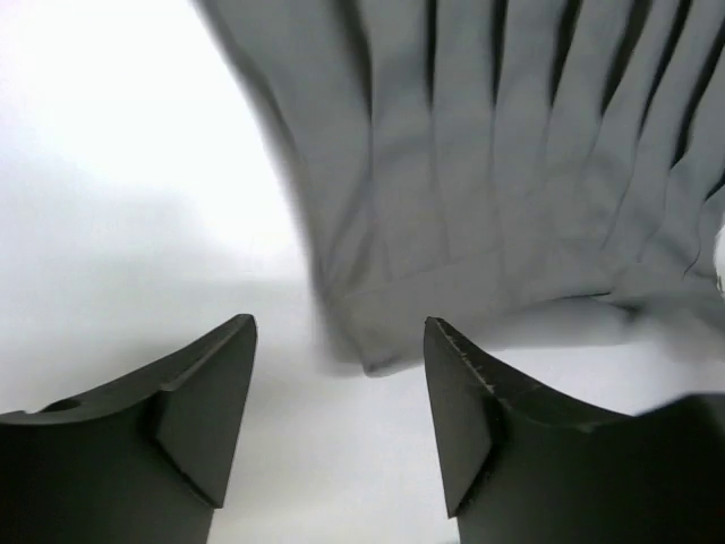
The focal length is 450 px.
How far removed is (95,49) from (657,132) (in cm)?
37.0

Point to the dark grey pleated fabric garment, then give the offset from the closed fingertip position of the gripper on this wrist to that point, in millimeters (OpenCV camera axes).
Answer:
(510, 170), offset (108, -86, 142)

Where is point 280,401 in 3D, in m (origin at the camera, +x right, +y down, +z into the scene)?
(-0.043, 0.072, 0.253)

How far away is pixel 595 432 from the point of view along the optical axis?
4.4 centimetres

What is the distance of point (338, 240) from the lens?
10.02 inches

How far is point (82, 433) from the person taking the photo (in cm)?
5.7

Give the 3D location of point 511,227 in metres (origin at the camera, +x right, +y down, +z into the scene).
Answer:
(0.105, -0.032, 0.297)

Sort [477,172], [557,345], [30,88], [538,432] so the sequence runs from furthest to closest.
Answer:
1. [557,345]
2. [477,172]
3. [30,88]
4. [538,432]

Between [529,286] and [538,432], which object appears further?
[529,286]

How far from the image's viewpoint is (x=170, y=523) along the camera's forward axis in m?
0.085

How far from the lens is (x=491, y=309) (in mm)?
297

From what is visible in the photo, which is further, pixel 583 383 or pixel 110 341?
pixel 583 383

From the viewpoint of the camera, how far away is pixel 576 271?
1.055 feet

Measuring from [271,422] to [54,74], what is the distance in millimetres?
202

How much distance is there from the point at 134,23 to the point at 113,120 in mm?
47

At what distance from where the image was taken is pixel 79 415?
0.220ft

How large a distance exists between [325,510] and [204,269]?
16.5 cm

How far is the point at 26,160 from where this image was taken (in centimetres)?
19.5
